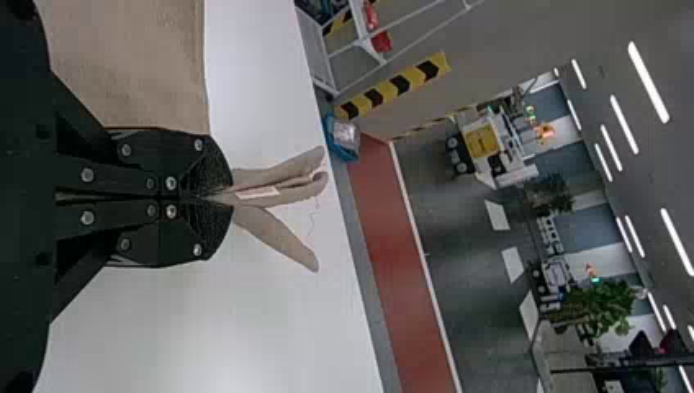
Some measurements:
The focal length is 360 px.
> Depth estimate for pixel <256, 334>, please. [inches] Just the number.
13.3
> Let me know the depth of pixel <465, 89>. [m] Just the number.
2.411
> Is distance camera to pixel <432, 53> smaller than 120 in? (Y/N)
Y
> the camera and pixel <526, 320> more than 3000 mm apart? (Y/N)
Y
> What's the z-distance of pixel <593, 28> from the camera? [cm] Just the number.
203.6
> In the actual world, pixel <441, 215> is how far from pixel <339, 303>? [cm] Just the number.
363.1
